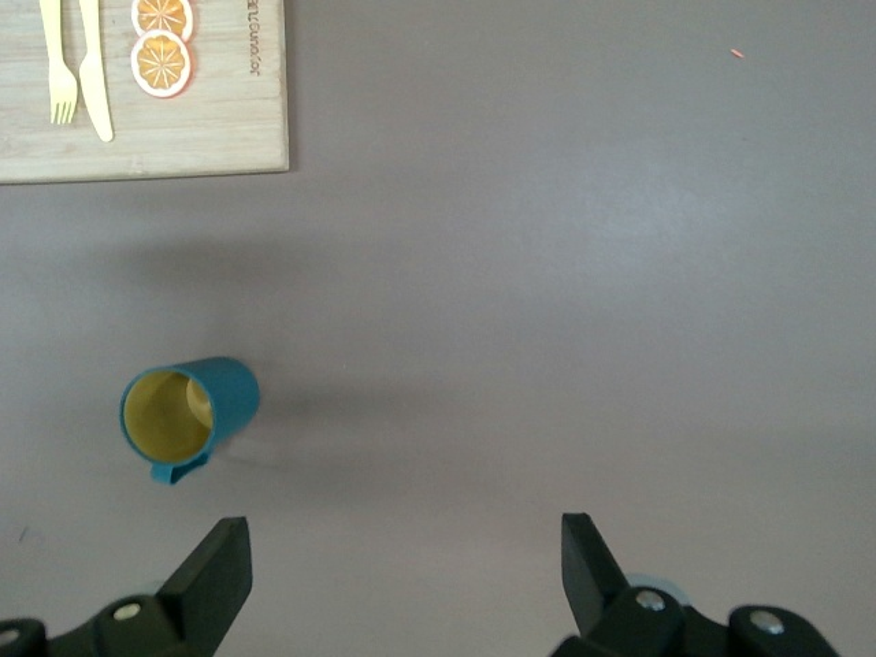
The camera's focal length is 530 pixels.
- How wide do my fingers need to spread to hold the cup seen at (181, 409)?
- 0.115 m
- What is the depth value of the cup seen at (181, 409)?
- 0.500 m
